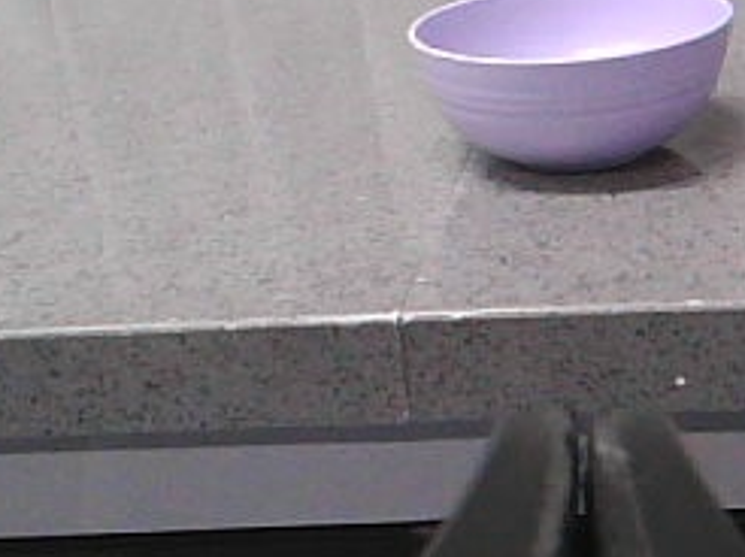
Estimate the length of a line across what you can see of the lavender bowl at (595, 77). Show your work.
Physical size ≈ 11.3 cm
Opposite edges: (425, 77), (716, 77)
Size in pixels = 716 - 425 = 291 px
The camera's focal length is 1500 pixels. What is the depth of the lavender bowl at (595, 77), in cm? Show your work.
Distance = focal length × physical size / size in pixels = 1500 × 11.3 / 291 = 58.2 cm
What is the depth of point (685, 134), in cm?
63.7
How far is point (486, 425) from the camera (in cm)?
50.5
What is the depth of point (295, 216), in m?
0.582
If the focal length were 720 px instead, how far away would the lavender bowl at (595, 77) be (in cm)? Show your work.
Distance = focal length × physical size / size in pixels = 720 × 11.3 / 291 = 28.0 cm
